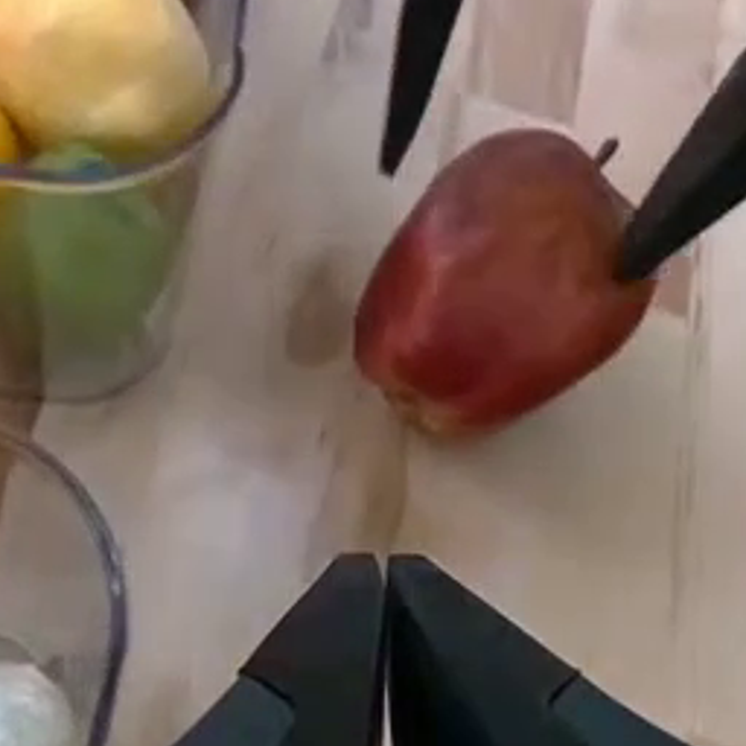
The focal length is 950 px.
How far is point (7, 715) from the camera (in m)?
0.181
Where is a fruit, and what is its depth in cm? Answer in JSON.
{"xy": [493, 316], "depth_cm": 22.0}
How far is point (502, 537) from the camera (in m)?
0.258
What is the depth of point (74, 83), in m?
0.227
